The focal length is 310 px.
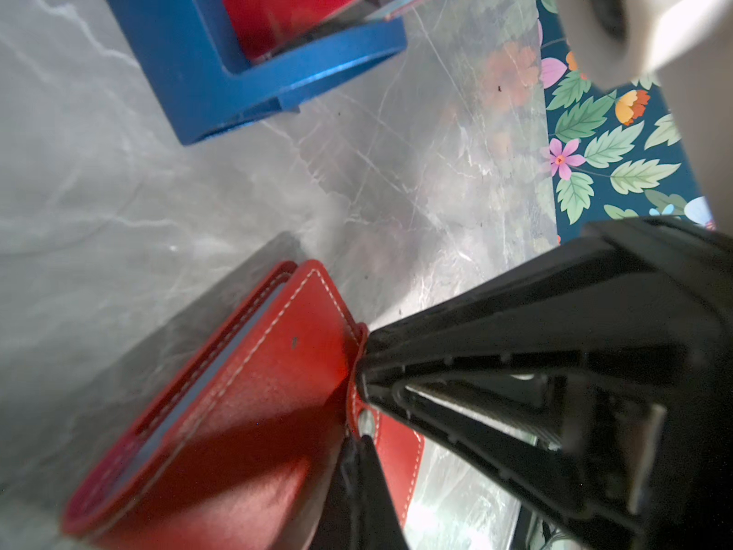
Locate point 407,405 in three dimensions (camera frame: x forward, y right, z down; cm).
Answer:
(9.7, 1.3, 3.9)

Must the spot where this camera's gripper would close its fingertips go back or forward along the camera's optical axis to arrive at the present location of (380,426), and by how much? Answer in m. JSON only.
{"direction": "forward", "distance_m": 0.021}

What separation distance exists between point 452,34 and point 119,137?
0.212 m

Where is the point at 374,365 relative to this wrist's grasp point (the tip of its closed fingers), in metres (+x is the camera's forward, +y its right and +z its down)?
(0.003, 0.003, -0.023)

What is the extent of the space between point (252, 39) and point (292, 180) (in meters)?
0.038

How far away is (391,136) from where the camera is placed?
0.482ft

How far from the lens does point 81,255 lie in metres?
0.063

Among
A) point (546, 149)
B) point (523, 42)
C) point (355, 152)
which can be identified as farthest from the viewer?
point (546, 149)

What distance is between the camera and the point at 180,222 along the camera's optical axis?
0.253 ft

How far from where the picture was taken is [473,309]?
9.1 centimetres

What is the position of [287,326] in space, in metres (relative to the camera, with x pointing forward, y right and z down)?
(0.083, -0.021, 0.013)

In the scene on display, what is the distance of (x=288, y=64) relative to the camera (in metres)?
0.065

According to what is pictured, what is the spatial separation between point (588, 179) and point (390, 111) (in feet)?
1.551

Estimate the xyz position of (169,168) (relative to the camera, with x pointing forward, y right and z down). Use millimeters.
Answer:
(75, -48, -24)

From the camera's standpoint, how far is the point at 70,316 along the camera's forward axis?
0.062m

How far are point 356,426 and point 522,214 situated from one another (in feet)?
1.011

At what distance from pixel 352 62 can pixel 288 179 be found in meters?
0.043

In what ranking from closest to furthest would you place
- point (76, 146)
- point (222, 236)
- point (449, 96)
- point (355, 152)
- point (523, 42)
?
point (76, 146)
point (222, 236)
point (355, 152)
point (449, 96)
point (523, 42)

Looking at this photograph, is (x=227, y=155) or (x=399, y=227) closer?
(x=227, y=155)

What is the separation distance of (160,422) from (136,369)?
0.044 feet

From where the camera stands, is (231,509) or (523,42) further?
(523,42)

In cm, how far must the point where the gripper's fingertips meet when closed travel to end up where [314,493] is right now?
1.8

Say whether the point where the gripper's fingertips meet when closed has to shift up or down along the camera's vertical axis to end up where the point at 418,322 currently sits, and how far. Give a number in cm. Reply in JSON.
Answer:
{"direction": "up", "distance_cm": 3.6}

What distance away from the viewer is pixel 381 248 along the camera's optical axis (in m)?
0.140

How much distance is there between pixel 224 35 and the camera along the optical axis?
0.068m

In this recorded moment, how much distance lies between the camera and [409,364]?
0.095m

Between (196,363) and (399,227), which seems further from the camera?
(399,227)
